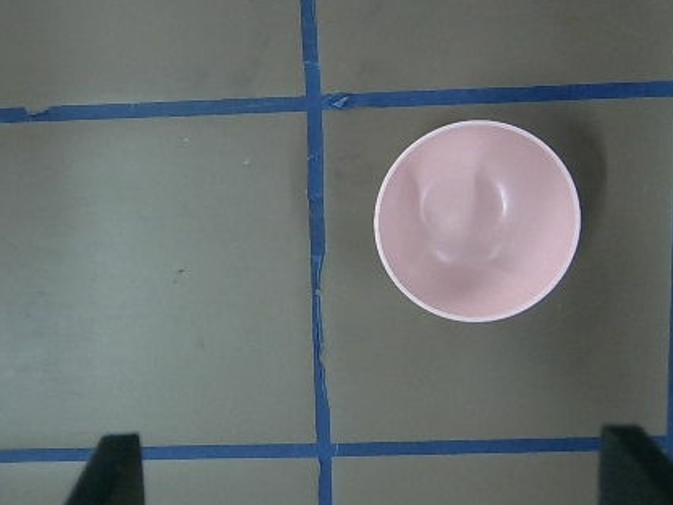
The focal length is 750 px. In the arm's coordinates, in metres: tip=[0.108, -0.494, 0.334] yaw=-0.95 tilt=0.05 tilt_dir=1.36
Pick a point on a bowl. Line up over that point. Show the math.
Bowl: pixel (478, 207)
Where the gripper would land: (351, 231)
Error right in the image ≈ 0.081 m
Error up in the image ≈ 0.015 m
Image right, in the arm's axes = (cos(yaw), sin(yaw)) = (cos(-0.95), sin(-0.95)) = (0.582, -0.813)
Image up, in the arm's axes = (-sin(yaw), cos(yaw)) = (0.813, 0.582)
Move = error right * image right + error up * image up = 0.081 * (0.582, -0.813) + 0.015 * (0.813, 0.582) = (0.059, -0.057) m
Goal = tip + move = (0.108, -0.494) + (0.059, -0.057) = (0.167, -0.551) m
Distance to move = sqrt(0.059^2 + (-0.057)^2) = 0.082 m
Lined up before the move (within 0.02 m)? 0.082 >= 0.02, so no
